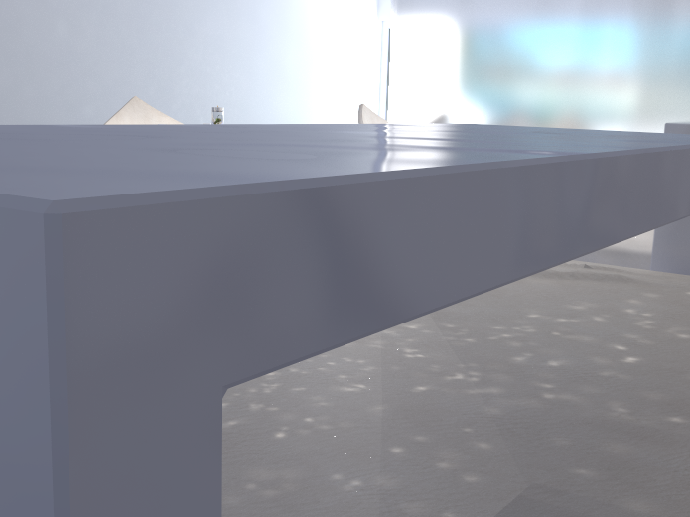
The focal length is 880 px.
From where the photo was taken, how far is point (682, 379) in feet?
4.07

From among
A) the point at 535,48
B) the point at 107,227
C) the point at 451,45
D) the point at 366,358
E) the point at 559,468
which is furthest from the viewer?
the point at 451,45

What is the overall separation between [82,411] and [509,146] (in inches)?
17.1

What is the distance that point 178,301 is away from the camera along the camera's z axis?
0.26m

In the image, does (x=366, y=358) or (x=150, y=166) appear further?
(x=366, y=358)

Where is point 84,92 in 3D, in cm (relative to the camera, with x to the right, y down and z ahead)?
(-266, -169, 908)

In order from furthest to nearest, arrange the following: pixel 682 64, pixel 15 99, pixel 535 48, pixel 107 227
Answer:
pixel 15 99, pixel 535 48, pixel 682 64, pixel 107 227

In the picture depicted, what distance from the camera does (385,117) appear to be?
45.1 ft

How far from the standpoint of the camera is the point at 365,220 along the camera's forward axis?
337mm

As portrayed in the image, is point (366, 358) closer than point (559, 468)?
No

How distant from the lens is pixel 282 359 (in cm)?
30

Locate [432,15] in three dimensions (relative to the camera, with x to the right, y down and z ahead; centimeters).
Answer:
(25, -70, 254)

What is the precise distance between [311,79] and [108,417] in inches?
483

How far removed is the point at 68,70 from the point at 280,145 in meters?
8.98

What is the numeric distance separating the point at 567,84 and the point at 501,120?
0.66 ft

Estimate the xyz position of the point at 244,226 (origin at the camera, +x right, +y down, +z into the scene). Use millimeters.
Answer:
(-32, -10, 278)

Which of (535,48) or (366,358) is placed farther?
(535,48)

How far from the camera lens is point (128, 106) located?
5586 mm

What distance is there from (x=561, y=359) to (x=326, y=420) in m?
0.45

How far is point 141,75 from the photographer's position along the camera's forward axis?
9677 millimetres

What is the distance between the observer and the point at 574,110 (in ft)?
7.68

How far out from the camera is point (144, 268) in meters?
0.24

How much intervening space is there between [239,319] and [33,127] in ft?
1.39
